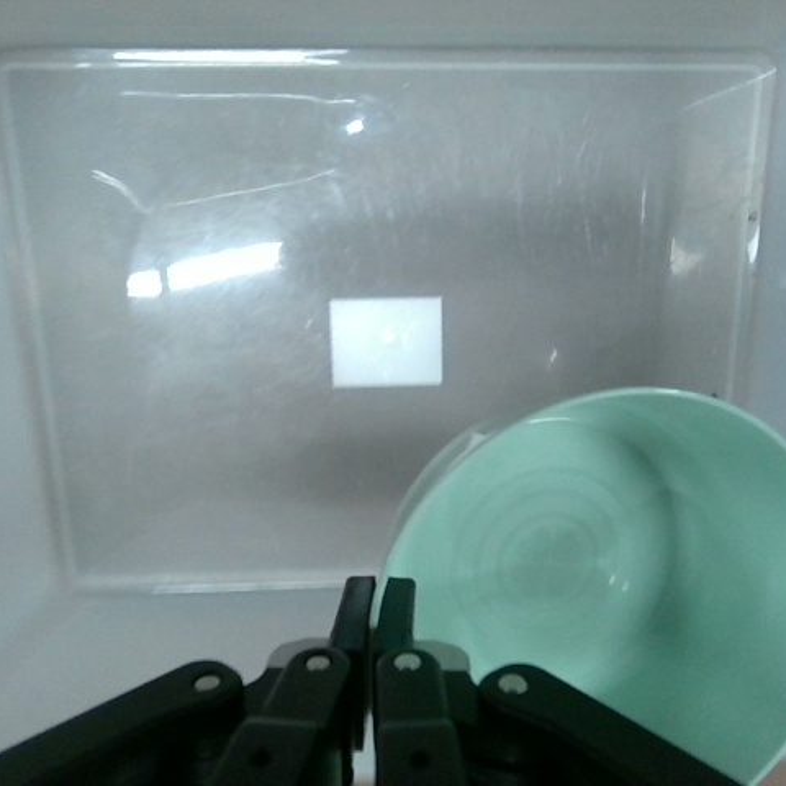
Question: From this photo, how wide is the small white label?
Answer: around 45 mm

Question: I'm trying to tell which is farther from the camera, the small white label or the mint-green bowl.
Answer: the small white label

